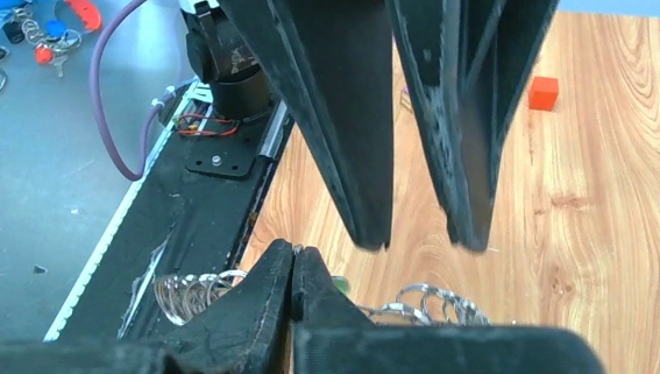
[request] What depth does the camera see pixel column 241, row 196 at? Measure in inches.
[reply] 19.5 in.
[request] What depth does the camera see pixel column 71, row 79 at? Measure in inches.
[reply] 24.7 in.
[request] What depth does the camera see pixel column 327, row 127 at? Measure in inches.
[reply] 4.7 in.
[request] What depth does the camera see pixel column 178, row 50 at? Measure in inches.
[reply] 25.7 in.
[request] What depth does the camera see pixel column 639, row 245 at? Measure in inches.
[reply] 17.3 in.
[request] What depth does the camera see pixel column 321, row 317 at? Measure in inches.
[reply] 3.5 in.
